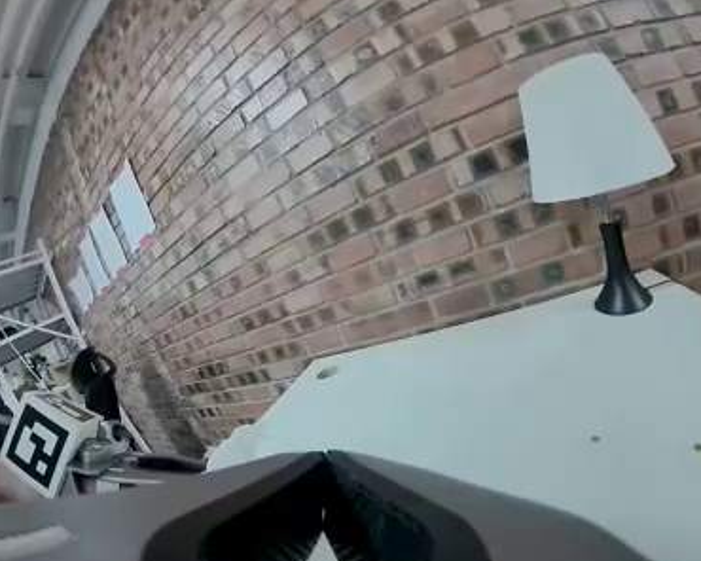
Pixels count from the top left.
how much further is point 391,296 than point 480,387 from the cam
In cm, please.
27.9
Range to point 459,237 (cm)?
56.0
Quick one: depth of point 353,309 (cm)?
68.7
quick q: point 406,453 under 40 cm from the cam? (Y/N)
Y.
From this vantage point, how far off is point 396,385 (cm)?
46.6
